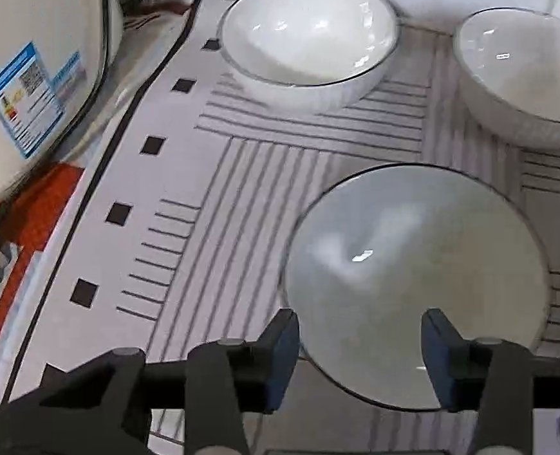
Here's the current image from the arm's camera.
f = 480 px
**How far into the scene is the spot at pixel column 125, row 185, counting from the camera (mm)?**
315 millimetres.

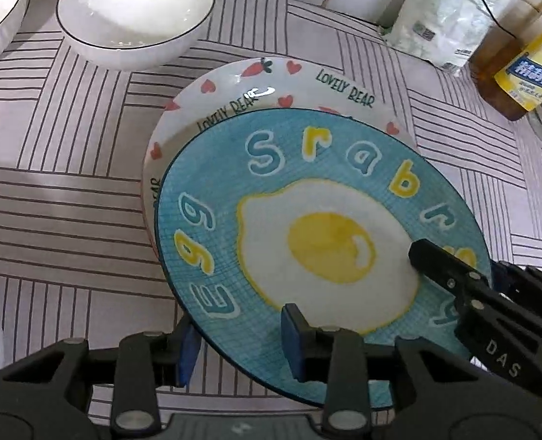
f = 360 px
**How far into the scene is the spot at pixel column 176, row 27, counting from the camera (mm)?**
271 millimetres.

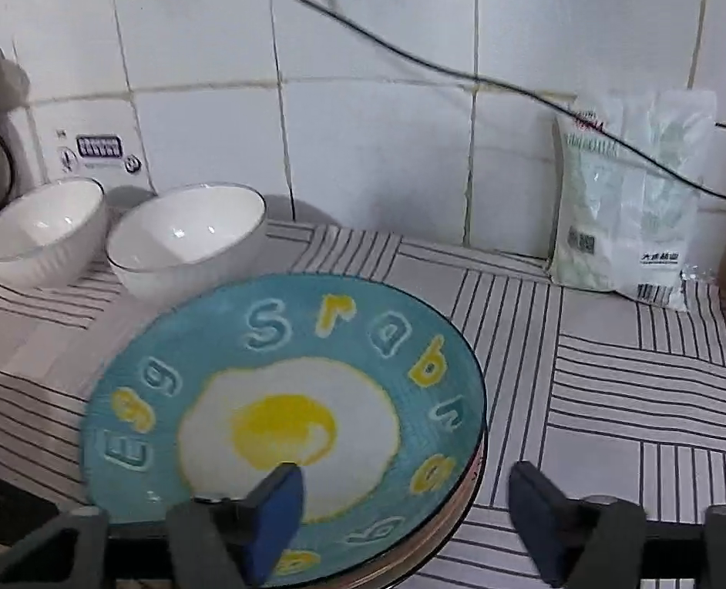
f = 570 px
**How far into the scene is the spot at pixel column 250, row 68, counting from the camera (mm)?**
424 millimetres.

